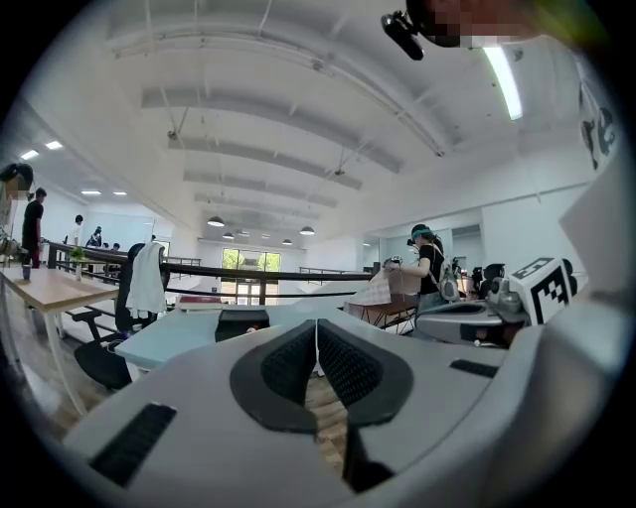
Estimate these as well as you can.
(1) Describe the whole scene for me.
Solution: This is a wide, fisheye view of a bright, open indoor space with a high white ceiling, hanging lamps and dark railings. Tables and a black office chair with a white cloth over it are on the left, and a person in a black top and a cap stands working on the right. The dark gripper jaws are in the foreground, and a few more people are in the background on the left.
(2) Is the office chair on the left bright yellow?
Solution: No, the chair is black.
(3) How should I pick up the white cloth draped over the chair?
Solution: Pinch a fold and lift gently.
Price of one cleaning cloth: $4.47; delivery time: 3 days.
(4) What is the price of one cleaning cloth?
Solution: $4.47
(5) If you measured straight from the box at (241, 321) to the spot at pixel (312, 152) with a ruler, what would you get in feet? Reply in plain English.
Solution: About 12.7 feet, straight-line.
